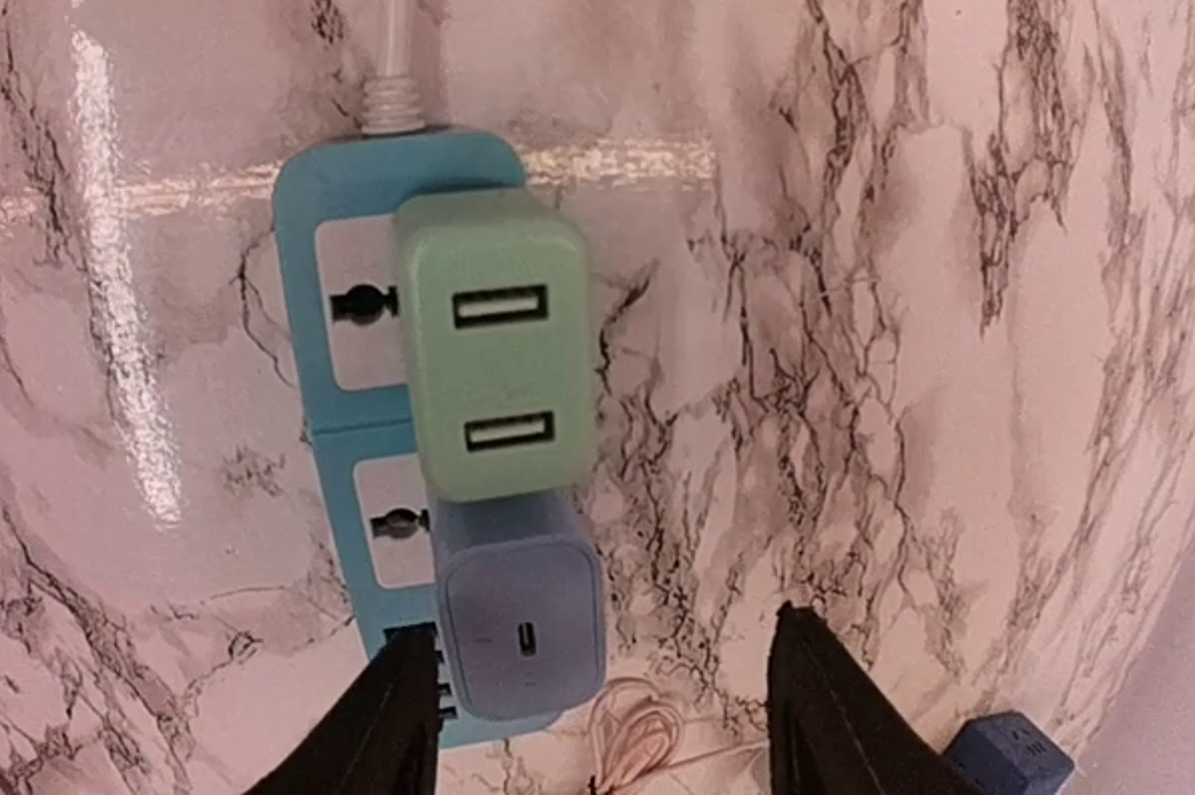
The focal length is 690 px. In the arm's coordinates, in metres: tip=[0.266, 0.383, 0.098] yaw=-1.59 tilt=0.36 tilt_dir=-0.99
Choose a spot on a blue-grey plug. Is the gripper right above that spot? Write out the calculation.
Blue-grey plug: pixel (517, 565)
Where the gripper would land: (565, 604)
Gap right in the picture ≈ -0.007 m
Gap up in the picture ≈ 0.010 m
Picture right, in the arm's axes = (cos(yaw), sin(yaw)) = (cos(-1.59), sin(-1.59)) = (-0.019, -1.000)
Picture up, in the arm's axes = (-sin(yaw), cos(yaw)) = (1.000, -0.019)
Move = gap right × picture right + gap up × picture up = -0.007 × (-0.019, -1.000) + 0.010 × (1.000, -0.019) = (0.010, 0.007) m
Goal = tip + move = (0.266, 0.383) + (0.010, 0.007) = (0.276, 0.390) m
Length of the move = √(0.010² + 0.007²) = 0.012 m
Lined up (within 0.02 m)? 0.012 < 0.02, so yes
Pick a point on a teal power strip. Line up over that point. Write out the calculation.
Teal power strip: pixel (356, 177)
Where the gripper would land: (565, 604)
Gap right in the picture ≈ -0.026 m
Gap up in the picture ≈ 0.068 m
Picture right, in the arm's axes = (cos(yaw), sin(yaw)) = (cos(-1.59), sin(-1.59)) = (-0.019, -1.000)
Picture up, in the arm's axes = (-sin(yaw), cos(yaw)) = (1.000, -0.019)
Move = gap right × picture right + gap up × picture up = -0.026 × (-0.019, -1.000) + 0.068 × (1.000, -0.019) = (0.068, 0.025) m
Goal = tip + move = (0.266, 0.383) + (0.068, 0.025) = (0.334, 0.408) m
Length of the move = √(0.068² + 0.025²) = 0.072 m
Lined up before the move (within 0.02 m)? 0.072 ≥ 0.02, so no
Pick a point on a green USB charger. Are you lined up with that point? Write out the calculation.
Green USB charger: pixel (495, 312)
Where the gripper would land: (565, 604)
Gap right in the picture ≈ -0.009 m
Gap up in the picture ≈ 0.052 m
Picture right, in the arm's axes = (cos(yaw), sin(yaw)) = (cos(-1.59), sin(-1.59)) = (-0.019, -1.000)
Picture up, in the arm's axes = (-sin(yaw), cos(yaw)) = (1.000, -0.019)
Move = gap right × picture right + gap up × picture up = -0.009 × (-0.019, -1.000) + 0.052 × (1.000, -0.019) = (0.052, 0.008) m
Goal = tip + move = (0.266, 0.383) + (0.052, 0.008) = (0.318, 0.391) m
Length of the move = √(0.052² + 0.008²) = 0.053 m
Lined up (within 0.02 m)? 0.053 ≥ 0.02, so no
